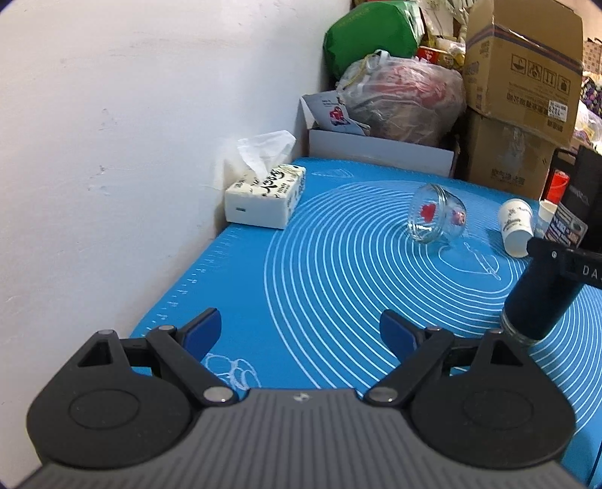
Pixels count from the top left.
Query: Find a blue mat. Give the pixel, then the depth in inches.
Result: column 263, row 271, 12.6 in
Query: Give the pixel coordinates of a white paper cup.
Result: column 516, row 226
Query: I want to know how far the point at column 284, row 225 is from the camera. I need it in inches.
Result: It's roughly 15.3 in from the lens.
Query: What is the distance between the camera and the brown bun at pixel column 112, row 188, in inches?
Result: I can't tell, because I don't see any brown bun.
Query: Point to the tissue box, then give the depth in inches.
Result: column 265, row 196, 14.5 in
